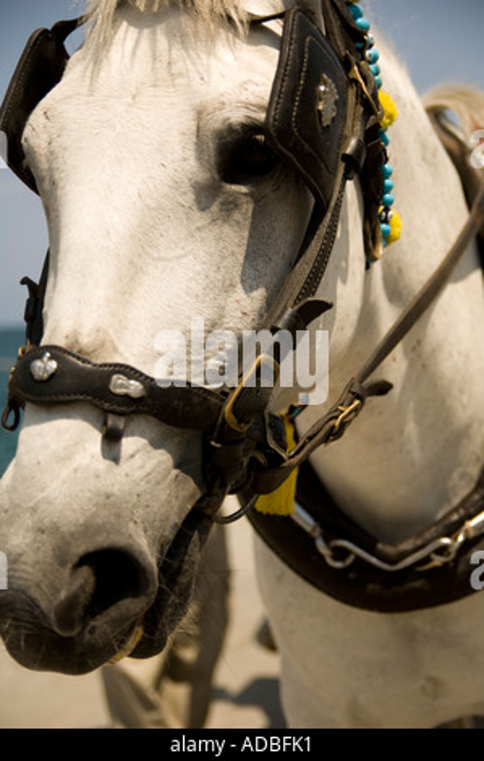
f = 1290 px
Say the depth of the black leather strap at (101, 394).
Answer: 1066 millimeters
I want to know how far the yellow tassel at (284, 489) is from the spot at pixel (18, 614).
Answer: 452 millimeters
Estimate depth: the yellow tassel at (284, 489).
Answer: 1429 millimeters
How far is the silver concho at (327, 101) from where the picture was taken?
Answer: 1208 millimeters
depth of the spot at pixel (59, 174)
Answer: 1152 millimeters
